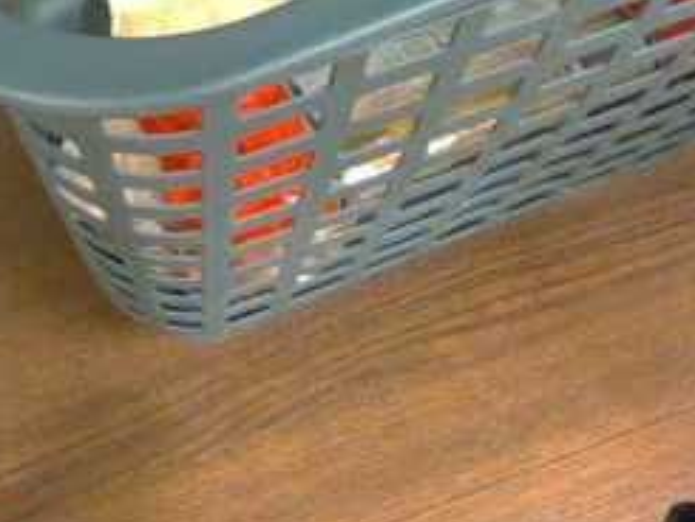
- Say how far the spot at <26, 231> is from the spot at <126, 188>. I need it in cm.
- roughly 23.6 cm
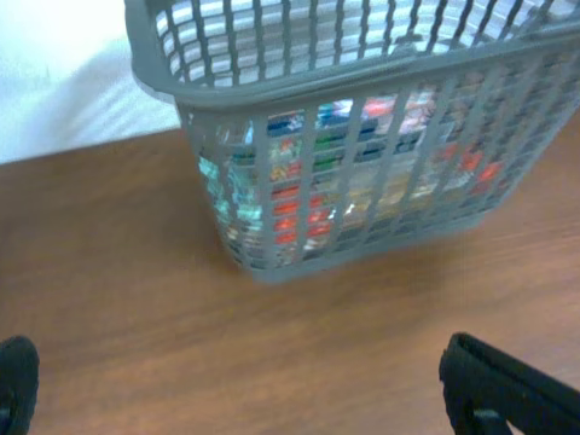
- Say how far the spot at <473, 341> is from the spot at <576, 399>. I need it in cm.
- roughly 2.3 cm
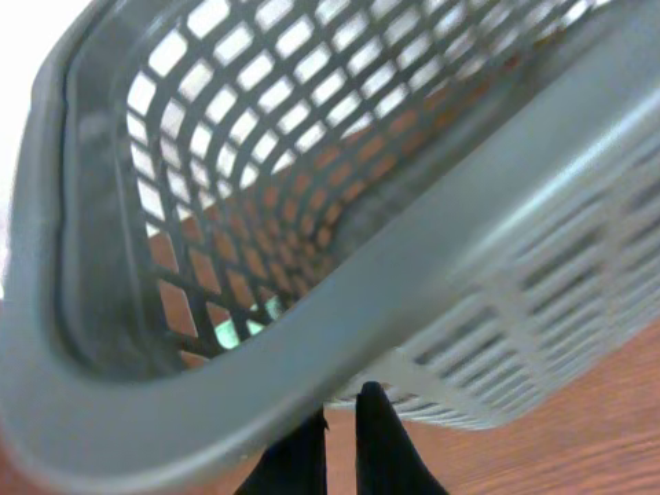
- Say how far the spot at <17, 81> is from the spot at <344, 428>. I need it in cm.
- roughly 45.4 cm
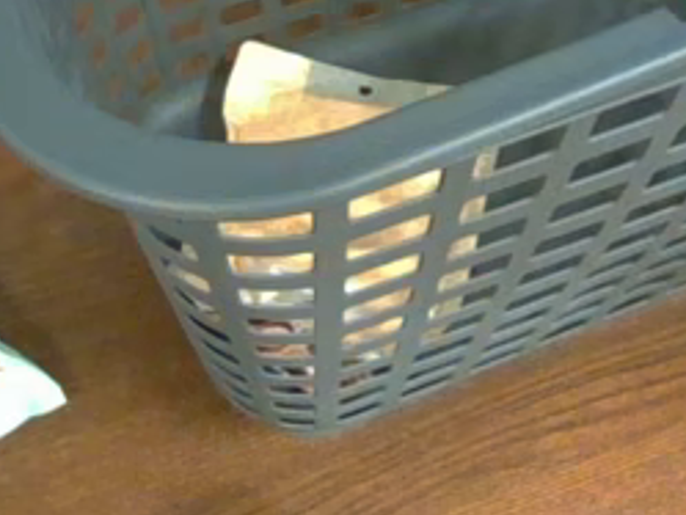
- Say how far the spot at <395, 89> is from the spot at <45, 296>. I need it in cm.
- roughly 23.0 cm
